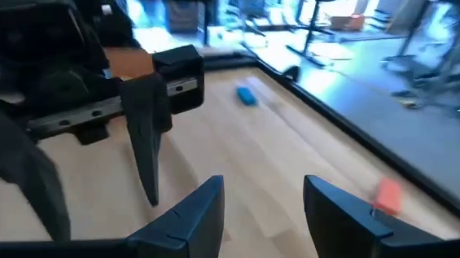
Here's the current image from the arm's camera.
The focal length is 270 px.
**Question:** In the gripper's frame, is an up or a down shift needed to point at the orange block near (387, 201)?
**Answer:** down

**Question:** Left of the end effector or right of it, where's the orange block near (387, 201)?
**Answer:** right

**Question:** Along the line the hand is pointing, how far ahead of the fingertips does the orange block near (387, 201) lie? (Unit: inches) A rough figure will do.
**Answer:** roughly 8 in

